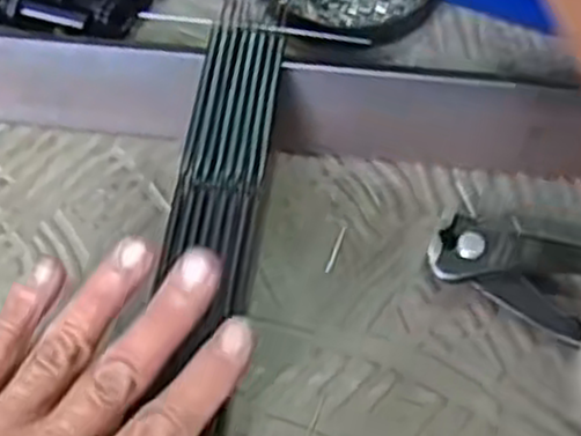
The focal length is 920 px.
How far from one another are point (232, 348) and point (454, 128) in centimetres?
14.5

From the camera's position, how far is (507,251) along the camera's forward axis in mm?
335

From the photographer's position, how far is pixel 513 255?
0.334m

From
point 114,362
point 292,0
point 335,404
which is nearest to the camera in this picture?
point 114,362

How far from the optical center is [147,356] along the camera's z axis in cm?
28.4

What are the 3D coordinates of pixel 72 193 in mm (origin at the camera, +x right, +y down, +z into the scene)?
(-86, -10, 359)

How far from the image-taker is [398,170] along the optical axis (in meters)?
0.368

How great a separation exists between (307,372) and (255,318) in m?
0.027

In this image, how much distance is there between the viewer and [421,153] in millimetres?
372

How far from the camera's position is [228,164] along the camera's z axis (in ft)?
1.130

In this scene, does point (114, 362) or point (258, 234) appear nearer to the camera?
point (114, 362)

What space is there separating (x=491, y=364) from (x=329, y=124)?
11.3 centimetres

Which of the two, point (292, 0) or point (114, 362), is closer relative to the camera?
point (114, 362)

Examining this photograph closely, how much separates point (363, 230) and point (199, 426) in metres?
0.109

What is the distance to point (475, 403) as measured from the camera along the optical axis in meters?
0.321

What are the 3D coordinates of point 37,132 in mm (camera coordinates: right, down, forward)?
(-104, -35, 373)

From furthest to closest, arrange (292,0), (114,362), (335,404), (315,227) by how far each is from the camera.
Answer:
(292,0) > (315,227) > (335,404) > (114,362)

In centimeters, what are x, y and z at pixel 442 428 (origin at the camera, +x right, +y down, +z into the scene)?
(5.2, 7.1, 31.8)

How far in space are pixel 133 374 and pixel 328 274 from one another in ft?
0.298

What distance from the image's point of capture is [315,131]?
1.211 ft

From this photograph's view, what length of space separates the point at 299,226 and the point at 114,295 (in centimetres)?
8.7

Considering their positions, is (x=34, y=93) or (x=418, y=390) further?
(x=34, y=93)

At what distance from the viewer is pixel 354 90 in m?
0.367
